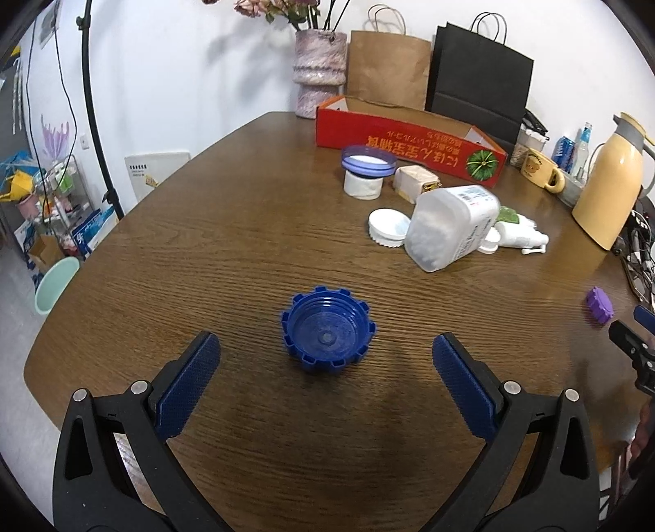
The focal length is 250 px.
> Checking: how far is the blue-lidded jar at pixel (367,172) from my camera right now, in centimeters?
26.0cm
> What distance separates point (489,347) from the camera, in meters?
0.150m
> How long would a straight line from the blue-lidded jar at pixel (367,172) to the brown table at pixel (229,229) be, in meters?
0.155m
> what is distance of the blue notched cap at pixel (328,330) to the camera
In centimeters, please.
15.0cm
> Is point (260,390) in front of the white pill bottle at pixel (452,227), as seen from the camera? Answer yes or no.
yes
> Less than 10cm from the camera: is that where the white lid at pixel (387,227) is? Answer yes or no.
no
